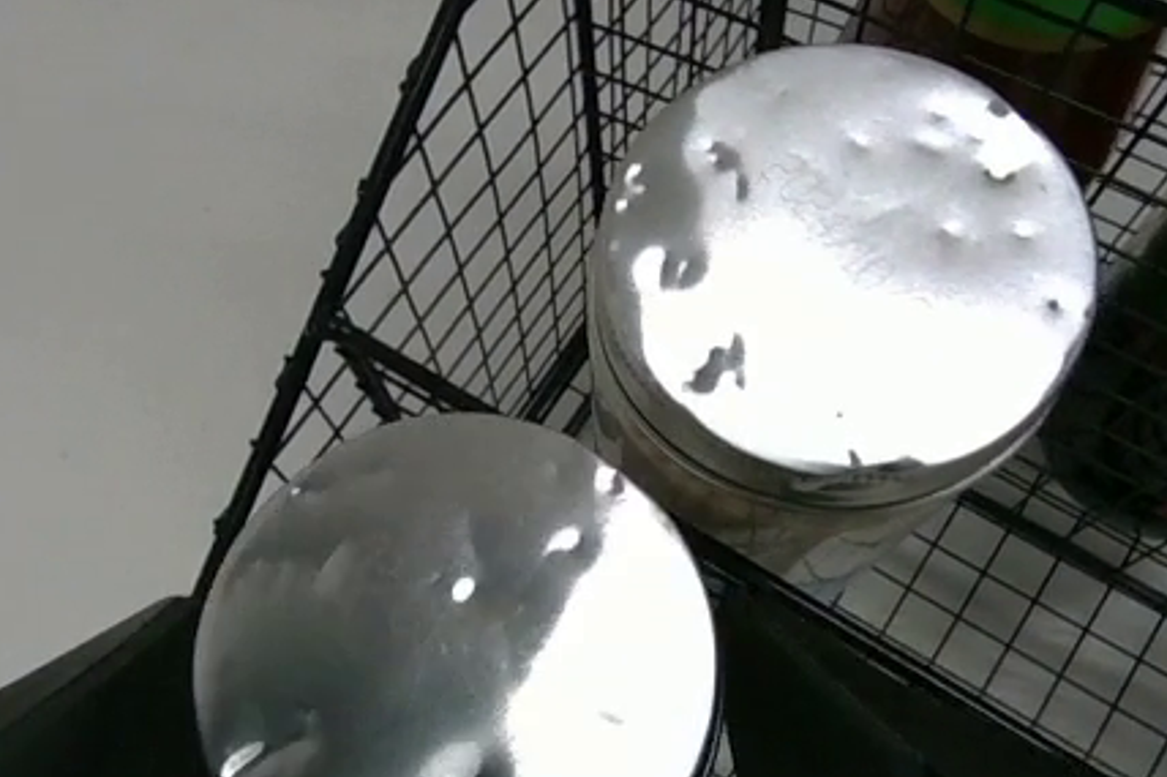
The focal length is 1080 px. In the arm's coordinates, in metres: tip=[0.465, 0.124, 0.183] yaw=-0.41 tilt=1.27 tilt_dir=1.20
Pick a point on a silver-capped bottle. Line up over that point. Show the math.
Silver-capped bottle: pixel (459, 677)
Where the gripper would land: (463, 616)
Error right in the picture ≈ 0.006 m
Error up in the picture ≈ -0.017 m
Picture right, in the arm's axes = (cos(yaw), sin(yaw)) = (cos(-0.41), sin(-0.41)) = (0.917, -0.399)
Picture up, in the arm's axes = (-sin(yaw), cos(yaw)) = (0.399, 0.917)
Move = error right * picture right + error up * picture up = 0.006 * (0.917, -0.399) + (-0.017) * (0.399, 0.917) = (-0.001, -0.018) m
Target = tip + move = (0.465, 0.124) + (-0.001, -0.018) = (0.464, 0.106) m
Length of the move = sqrt((-0.001)^2 + (-0.018)^2) = 0.018 m
Lined up to begin with (within 0.02 m)? 0.018 < 0.02, so yes
